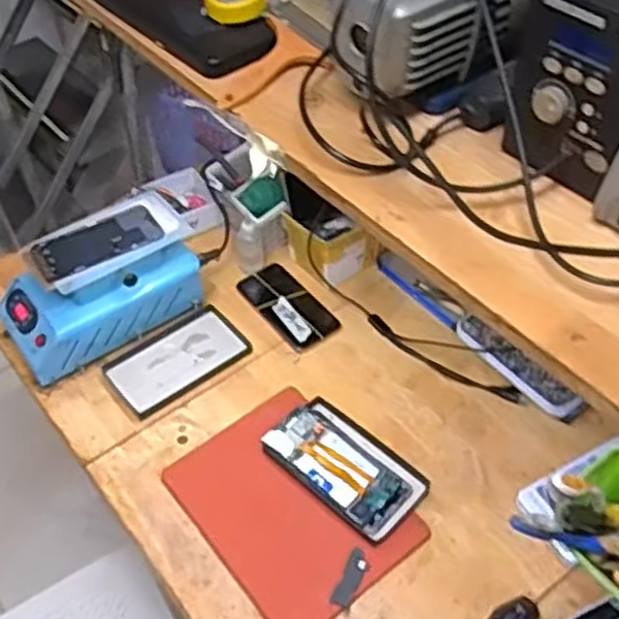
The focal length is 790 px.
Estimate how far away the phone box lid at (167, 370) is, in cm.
102.9
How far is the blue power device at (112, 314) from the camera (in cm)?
104.2
